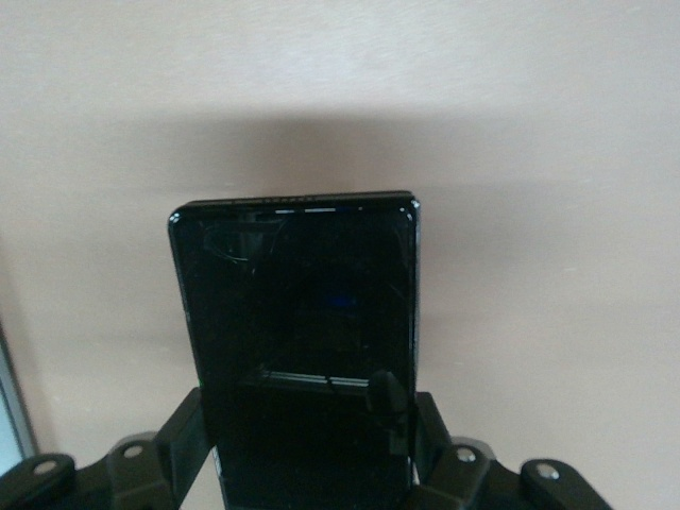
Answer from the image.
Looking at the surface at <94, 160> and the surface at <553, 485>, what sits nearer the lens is the surface at <553, 485>.
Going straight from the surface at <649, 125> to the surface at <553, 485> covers 15.0 centimeters.
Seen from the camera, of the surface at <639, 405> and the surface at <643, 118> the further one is the surface at <639, 405>.
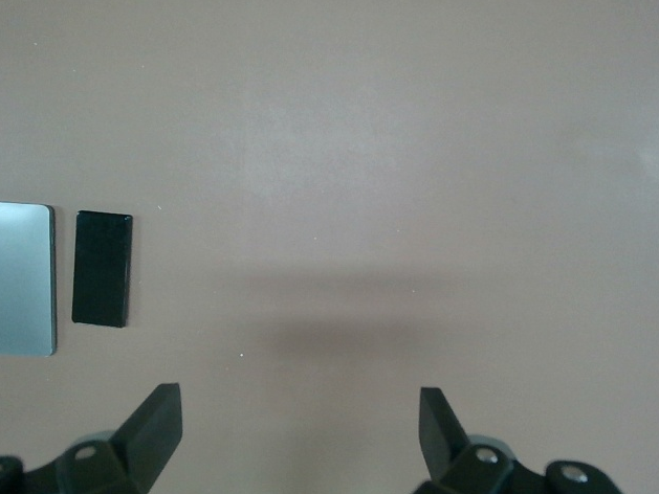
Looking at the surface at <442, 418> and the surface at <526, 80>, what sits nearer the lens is the surface at <442, 418>.
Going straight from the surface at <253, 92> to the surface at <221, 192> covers 13.9 centimeters.
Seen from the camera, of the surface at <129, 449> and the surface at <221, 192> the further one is the surface at <221, 192>.
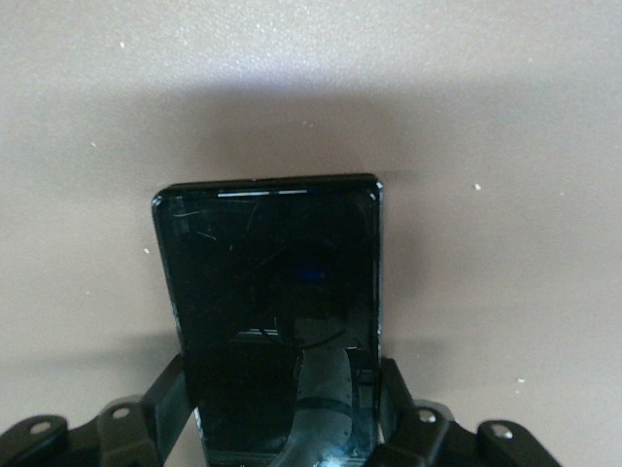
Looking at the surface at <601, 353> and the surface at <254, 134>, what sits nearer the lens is the surface at <254, 134>.
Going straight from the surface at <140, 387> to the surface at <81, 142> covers 9.7 centimeters.
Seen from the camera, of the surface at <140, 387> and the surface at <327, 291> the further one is the surface at <140, 387>.
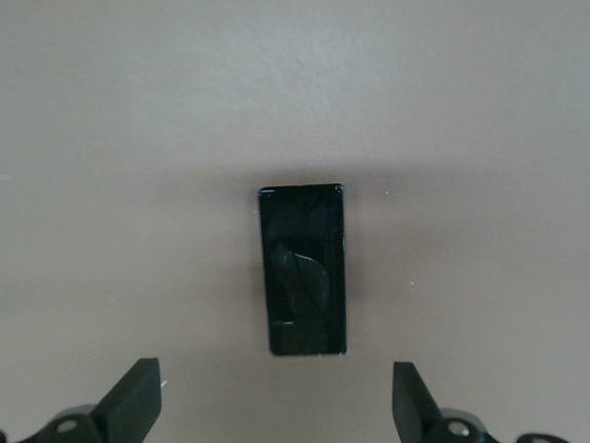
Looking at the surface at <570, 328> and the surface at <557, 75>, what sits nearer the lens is the surface at <557, 75>.
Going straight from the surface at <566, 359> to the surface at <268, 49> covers 39.9 centimeters.
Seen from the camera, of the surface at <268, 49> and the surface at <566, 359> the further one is the surface at <566, 359>.
